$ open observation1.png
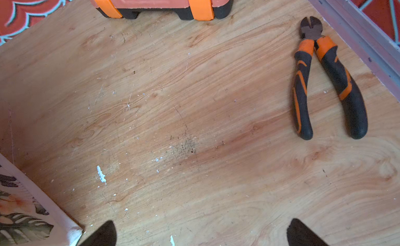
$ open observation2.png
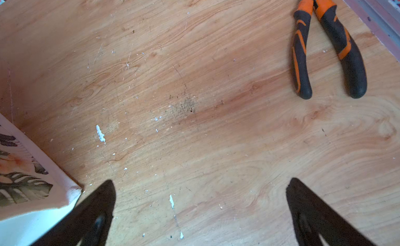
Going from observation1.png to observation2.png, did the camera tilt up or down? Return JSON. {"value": "down"}
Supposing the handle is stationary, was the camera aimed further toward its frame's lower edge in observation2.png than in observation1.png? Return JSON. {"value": "yes"}
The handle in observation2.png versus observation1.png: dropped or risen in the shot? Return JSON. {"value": "risen"}
